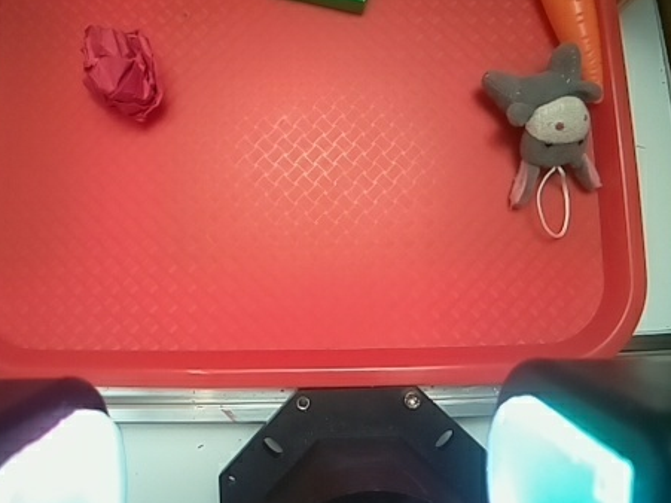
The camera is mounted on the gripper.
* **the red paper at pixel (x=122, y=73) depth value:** 27.7 centimeters.
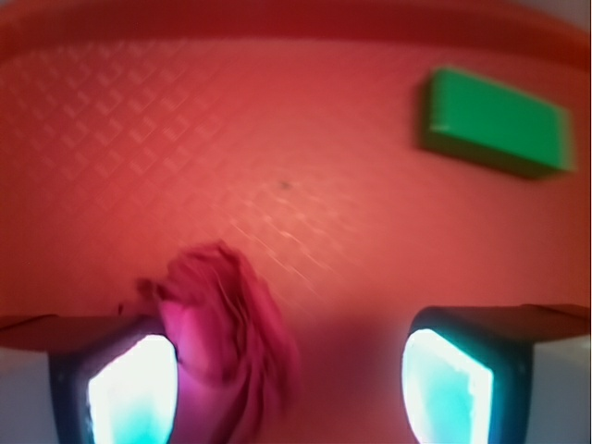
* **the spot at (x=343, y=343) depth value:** 12.1 centimeters.
